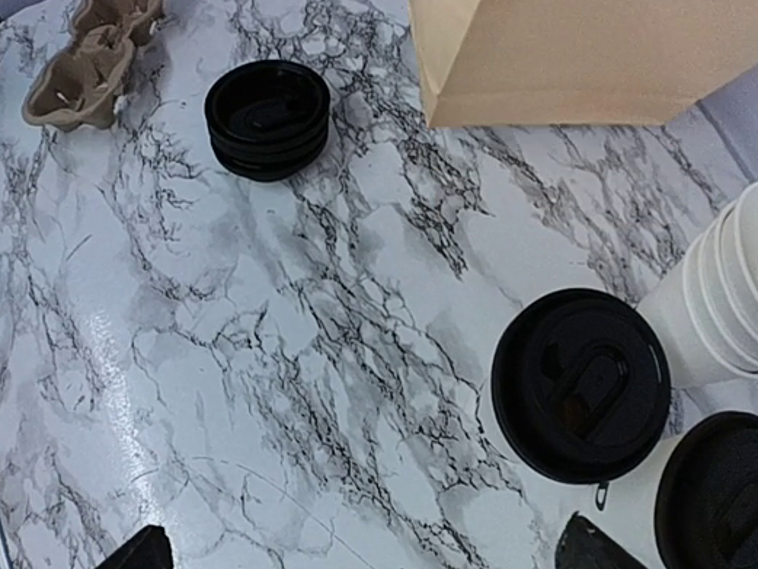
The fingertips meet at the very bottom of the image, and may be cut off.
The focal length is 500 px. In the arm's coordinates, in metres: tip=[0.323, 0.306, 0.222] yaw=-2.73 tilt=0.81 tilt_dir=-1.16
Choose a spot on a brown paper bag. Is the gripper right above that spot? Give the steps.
Brown paper bag: pixel (525, 41)
Spot straight below the gripper: (363, 508)
Gap right in the image ≈ 0.098 m
Gap up in the image ≈ 0.249 m
Image right, in the arm's axes = (cos(yaw), sin(yaw)) = (cos(-2.73), sin(-2.73)) = (-0.916, -0.400)
Image up, in the arm's axes = (-sin(yaw), cos(yaw)) = (0.400, -0.916)
Move = gap right · image right + gap up · image up = 0.098 · (-0.916, -0.400) + 0.249 · (0.400, -0.916) = (0.010, -0.267) m
Target = tip + move = (0.323, 0.306) + (0.010, -0.267) = (0.333, 0.039) m
Distance to move = √(0.010² + (-0.267)²) = 0.267 m
Lined up (within 0.02 m)? 0.267 ≥ 0.02, so no
